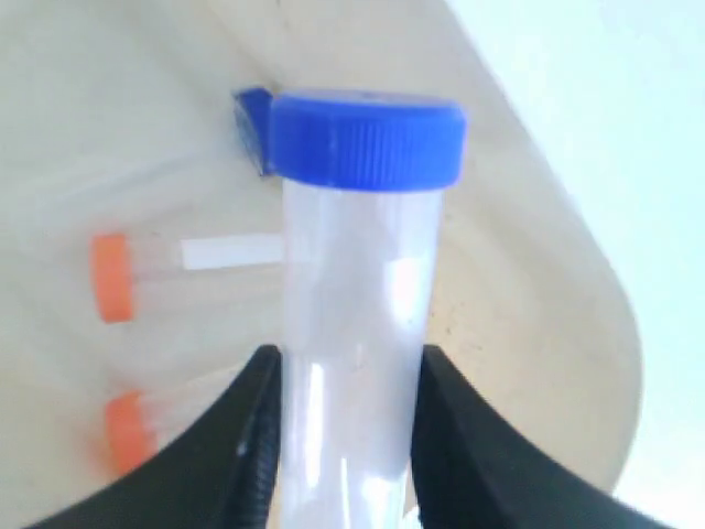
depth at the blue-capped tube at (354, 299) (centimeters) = 9.0
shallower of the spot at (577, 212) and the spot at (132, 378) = spot at (132, 378)
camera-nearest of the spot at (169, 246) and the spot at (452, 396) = spot at (452, 396)
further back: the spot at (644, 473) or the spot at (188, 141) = spot at (644, 473)
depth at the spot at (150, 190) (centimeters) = 23.3
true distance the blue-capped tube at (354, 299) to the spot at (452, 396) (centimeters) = 2.3
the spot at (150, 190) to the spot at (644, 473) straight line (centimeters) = 32.5
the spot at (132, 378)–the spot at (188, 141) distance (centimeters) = 10.7
